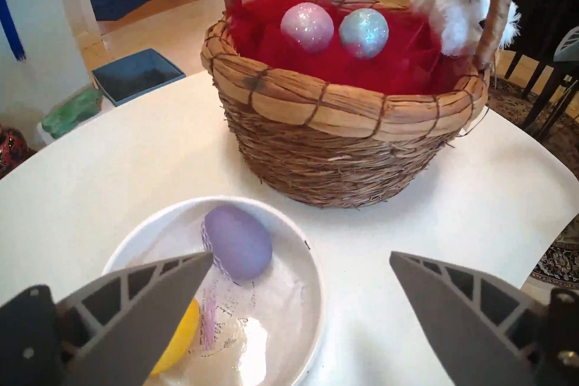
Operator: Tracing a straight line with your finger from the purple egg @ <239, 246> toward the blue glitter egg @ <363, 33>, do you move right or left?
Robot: Right
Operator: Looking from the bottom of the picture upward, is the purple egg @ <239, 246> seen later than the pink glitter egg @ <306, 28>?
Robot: No
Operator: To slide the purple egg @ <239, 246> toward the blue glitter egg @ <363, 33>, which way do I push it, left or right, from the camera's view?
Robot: Right
